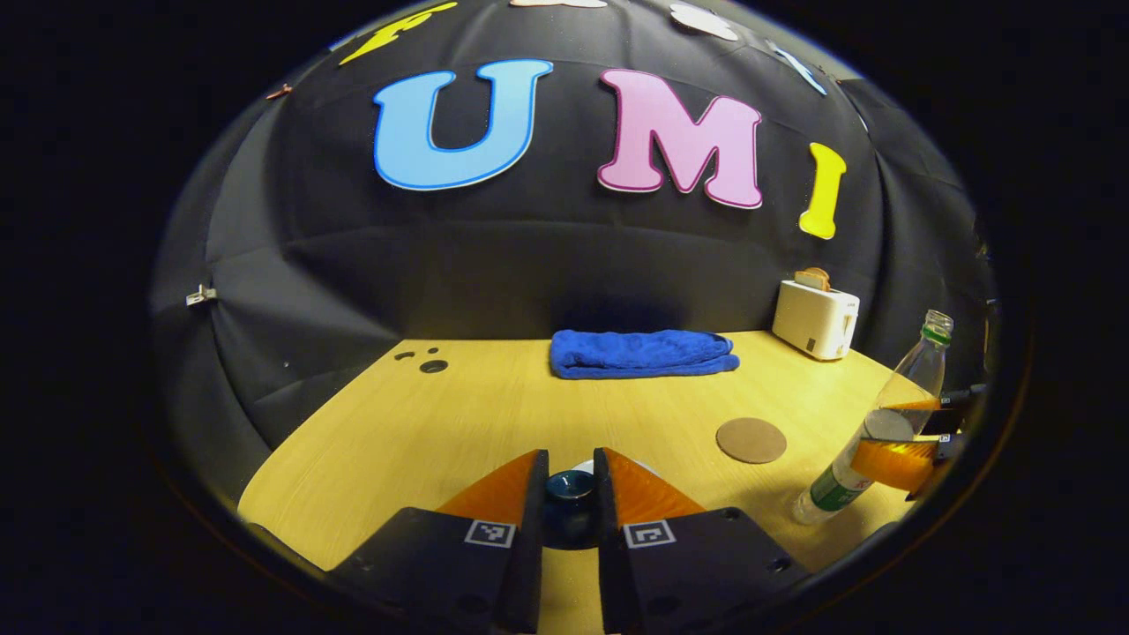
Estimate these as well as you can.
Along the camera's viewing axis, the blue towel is 507 millimeters out.
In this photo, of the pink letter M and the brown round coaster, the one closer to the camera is the brown round coaster.
